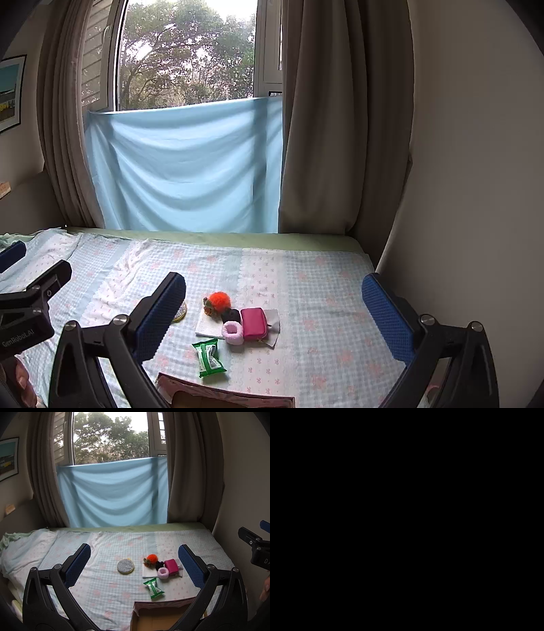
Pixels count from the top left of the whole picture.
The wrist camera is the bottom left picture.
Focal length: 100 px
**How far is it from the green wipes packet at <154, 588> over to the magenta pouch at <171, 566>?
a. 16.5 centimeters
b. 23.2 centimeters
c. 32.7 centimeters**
a

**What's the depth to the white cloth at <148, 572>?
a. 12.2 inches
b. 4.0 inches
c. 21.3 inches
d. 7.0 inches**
c

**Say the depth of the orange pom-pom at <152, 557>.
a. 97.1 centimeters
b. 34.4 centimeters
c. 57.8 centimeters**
c

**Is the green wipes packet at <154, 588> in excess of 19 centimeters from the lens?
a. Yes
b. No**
a

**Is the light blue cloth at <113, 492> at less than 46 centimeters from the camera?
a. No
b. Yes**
a

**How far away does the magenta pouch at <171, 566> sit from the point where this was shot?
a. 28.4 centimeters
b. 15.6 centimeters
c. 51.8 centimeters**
c

